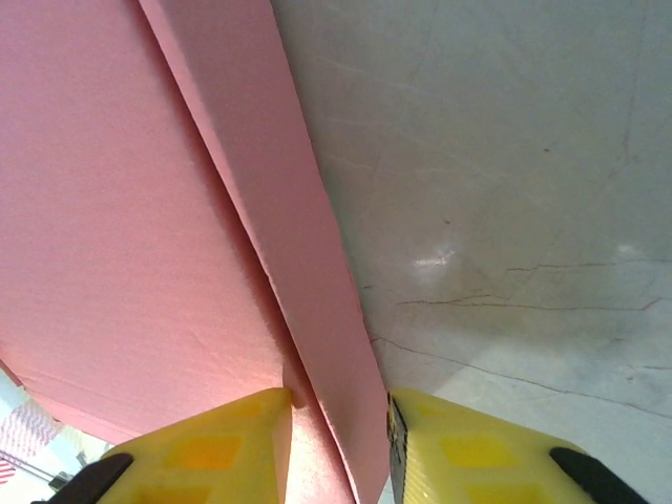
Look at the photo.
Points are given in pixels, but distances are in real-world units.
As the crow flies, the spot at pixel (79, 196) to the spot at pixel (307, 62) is 5.6 centimetres.
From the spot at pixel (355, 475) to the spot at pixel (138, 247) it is 8.1 centimetres.
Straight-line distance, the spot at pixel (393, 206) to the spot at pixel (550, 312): 4.0 centimetres.
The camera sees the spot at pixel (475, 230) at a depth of 8.3 centimetres.
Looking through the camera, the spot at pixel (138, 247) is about 8.8 centimetres away.
